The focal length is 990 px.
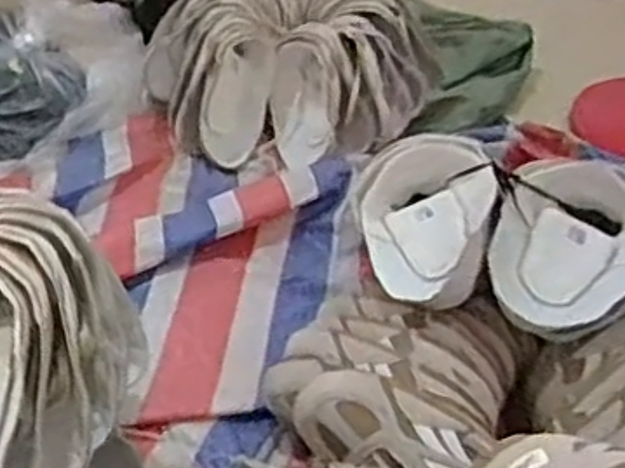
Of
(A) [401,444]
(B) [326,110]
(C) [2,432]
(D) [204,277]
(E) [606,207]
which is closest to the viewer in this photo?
(C) [2,432]

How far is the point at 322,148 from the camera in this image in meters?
1.483

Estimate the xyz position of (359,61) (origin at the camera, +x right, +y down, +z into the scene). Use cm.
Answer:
(6.8, -25.8, 150.1)

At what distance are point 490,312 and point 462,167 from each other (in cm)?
18.0

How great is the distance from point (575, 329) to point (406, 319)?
0.609 ft

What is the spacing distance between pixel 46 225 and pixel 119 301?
0.347 ft

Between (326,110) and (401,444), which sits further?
(326,110)

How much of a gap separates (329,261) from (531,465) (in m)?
0.722

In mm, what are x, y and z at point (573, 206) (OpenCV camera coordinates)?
(289, -31, 1162)

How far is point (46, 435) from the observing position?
0.866 meters

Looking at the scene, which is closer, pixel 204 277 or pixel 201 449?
pixel 201 449

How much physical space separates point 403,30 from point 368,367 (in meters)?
0.716

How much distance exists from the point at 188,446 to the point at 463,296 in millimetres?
337

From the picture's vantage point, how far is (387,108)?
150.4cm

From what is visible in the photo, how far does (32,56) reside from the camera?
1453mm

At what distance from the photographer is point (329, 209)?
137.9cm

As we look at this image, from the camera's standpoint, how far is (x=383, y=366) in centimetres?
105.3

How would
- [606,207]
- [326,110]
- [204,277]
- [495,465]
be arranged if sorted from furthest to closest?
[326,110]
[204,277]
[606,207]
[495,465]

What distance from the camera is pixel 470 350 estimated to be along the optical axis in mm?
1080

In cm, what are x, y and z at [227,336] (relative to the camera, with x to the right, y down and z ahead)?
(-10.7, 12.9, 123.9)

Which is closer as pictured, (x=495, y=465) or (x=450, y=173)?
(x=495, y=465)

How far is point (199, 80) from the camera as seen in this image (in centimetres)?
147.5

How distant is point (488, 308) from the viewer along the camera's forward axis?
1103mm
